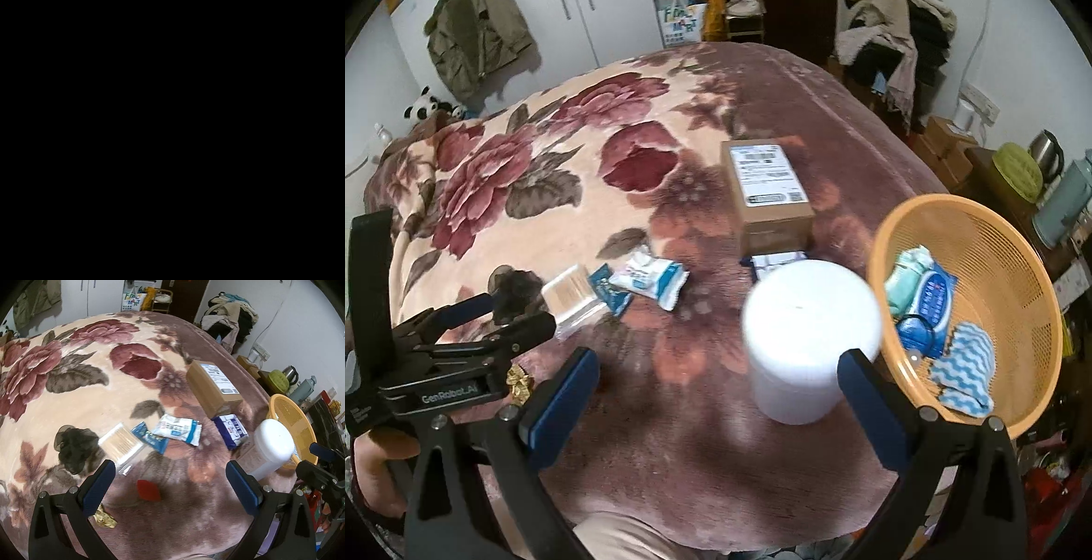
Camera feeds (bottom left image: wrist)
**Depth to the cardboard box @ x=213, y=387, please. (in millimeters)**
approx. 321 millimeters

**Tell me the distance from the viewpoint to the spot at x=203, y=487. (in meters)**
approx. 0.251 meters

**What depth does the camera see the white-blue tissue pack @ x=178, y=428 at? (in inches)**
approx. 10.7 inches

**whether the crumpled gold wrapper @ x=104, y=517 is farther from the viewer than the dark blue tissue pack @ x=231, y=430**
no

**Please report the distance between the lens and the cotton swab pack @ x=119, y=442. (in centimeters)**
approx. 24.8 centimeters

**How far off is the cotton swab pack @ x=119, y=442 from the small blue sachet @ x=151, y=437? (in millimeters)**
approx. 65 millimeters

